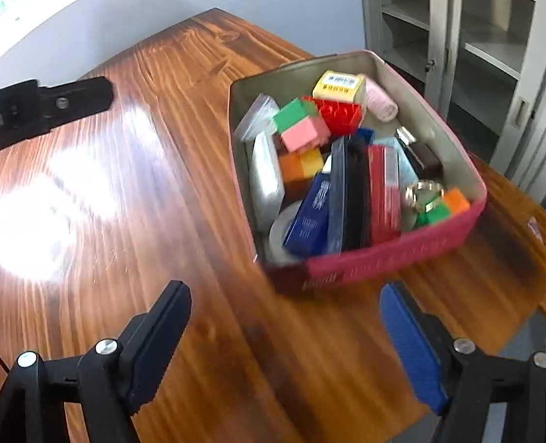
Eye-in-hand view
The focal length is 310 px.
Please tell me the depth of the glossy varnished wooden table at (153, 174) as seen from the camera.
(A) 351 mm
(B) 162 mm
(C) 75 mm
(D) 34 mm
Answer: A
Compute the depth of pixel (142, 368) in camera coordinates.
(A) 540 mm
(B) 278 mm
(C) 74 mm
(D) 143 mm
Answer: C
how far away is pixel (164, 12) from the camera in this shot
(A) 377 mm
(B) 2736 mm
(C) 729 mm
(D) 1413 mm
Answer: C
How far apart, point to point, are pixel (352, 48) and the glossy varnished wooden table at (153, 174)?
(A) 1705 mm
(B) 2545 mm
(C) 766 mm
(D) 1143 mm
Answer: D
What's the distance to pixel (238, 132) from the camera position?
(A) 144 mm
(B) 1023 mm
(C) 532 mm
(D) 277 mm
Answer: D
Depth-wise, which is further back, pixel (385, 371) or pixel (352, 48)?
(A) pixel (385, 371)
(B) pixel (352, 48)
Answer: B
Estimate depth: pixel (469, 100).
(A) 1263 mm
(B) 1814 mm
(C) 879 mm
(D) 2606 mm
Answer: C
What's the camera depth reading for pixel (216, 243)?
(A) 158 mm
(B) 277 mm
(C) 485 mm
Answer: B
